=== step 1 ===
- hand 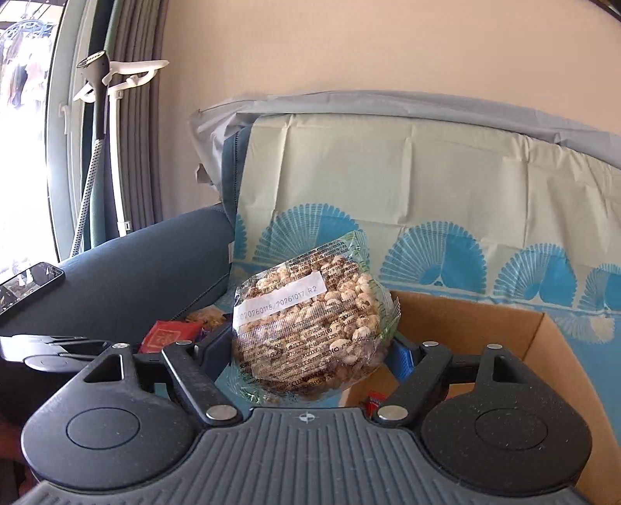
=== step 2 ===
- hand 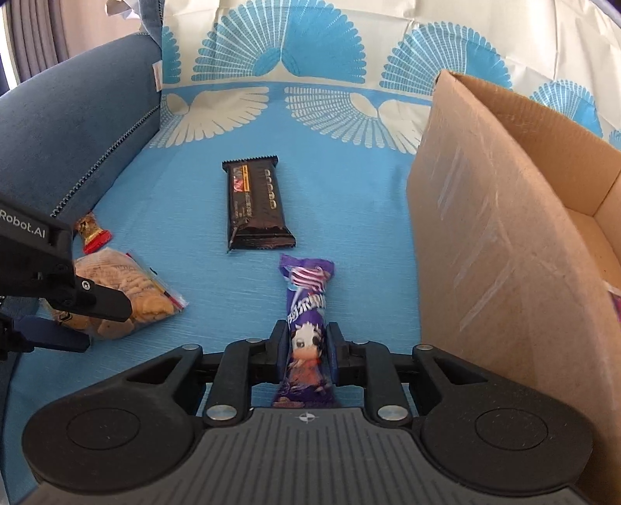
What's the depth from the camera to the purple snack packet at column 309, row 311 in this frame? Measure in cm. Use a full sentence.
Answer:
The range from the camera to the purple snack packet at column 309, row 311 is 13.9 centimetres.
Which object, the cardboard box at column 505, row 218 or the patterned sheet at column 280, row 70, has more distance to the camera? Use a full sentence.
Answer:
Seen from the camera, of the cardboard box at column 505, row 218 and the patterned sheet at column 280, row 70 the further one is the patterned sheet.
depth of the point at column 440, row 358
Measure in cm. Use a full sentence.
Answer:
From the viewpoint of this photo, the point at column 440, row 358 is 8.1 centimetres away.
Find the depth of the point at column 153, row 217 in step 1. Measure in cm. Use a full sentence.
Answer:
The point at column 153, row 217 in step 1 is at a depth of 101.1 centimetres.
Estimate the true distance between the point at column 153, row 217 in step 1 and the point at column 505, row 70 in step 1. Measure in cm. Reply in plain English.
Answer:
Straight-line distance, the point at column 153, row 217 in step 1 to the point at column 505, row 70 in step 1: 135.3 centimetres.
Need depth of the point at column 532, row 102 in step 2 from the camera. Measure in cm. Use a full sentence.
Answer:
The point at column 532, row 102 in step 2 lies at roughly 17.2 centimetres from the camera.
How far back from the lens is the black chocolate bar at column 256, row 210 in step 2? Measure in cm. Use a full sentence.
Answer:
The black chocolate bar at column 256, row 210 in step 2 has a depth from the camera of 22.7 centimetres.
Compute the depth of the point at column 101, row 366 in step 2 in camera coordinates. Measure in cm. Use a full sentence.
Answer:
Seen from the camera, the point at column 101, row 366 in step 2 lies at a depth of 15.1 centimetres.
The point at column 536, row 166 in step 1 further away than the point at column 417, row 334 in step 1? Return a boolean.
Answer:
true
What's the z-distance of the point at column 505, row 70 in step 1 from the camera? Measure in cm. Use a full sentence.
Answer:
The point at column 505, row 70 in step 1 sits 59.3 centimetres from the camera.
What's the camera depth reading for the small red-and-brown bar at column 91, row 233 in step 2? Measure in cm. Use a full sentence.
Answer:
The small red-and-brown bar at column 91, row 233 in step 2 is at a depth of 21.6 centimetres.
